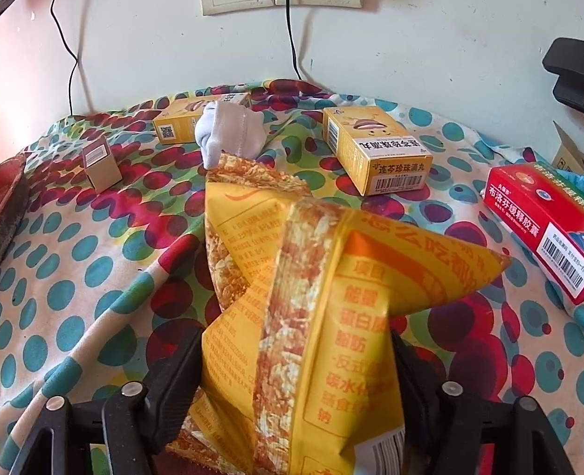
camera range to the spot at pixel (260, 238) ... 8.7 centimetres
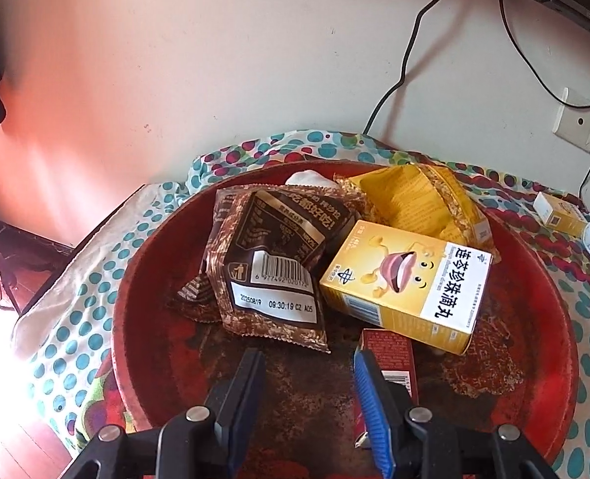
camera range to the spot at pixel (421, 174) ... 21.2 centimetres
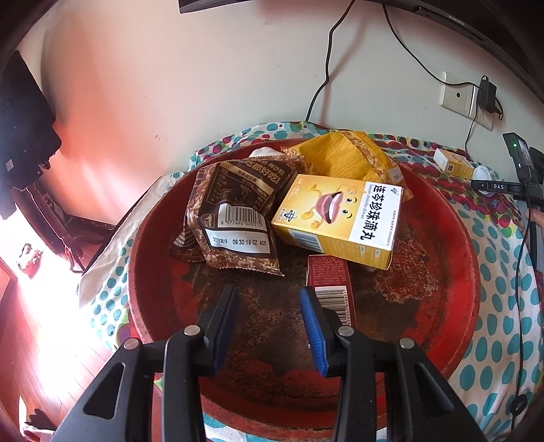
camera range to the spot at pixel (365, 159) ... 17.0 centimetres
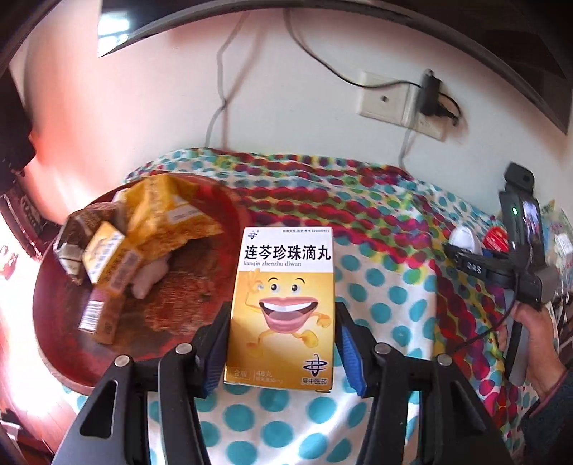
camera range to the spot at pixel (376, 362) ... 6.8 centimetres
